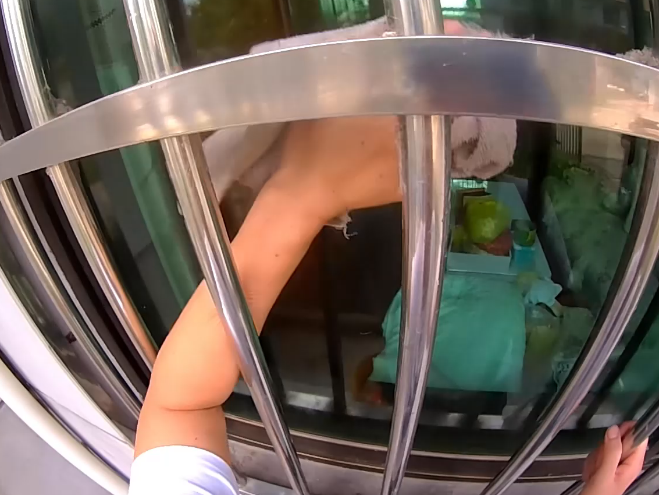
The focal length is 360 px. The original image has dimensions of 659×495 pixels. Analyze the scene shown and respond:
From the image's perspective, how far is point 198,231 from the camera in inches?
7.66

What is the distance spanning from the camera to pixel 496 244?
1.85 m

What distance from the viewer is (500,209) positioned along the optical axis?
192.2 cm

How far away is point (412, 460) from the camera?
1.645 feet

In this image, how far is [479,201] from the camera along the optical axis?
1966 mm

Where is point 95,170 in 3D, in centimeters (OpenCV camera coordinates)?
(-36.6, -12.8, 47.4)

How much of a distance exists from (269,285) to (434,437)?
516mm

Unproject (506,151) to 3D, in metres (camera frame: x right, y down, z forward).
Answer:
(0.110, -0.058, 0.195)

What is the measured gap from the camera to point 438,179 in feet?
0.48

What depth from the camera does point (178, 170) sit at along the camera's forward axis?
174 mm

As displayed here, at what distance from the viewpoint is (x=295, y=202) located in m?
0.23

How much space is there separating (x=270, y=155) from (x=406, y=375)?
0.598ft

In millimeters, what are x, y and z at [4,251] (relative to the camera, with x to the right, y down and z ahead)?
(-513, 0, 398)

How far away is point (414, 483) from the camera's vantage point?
492 mm
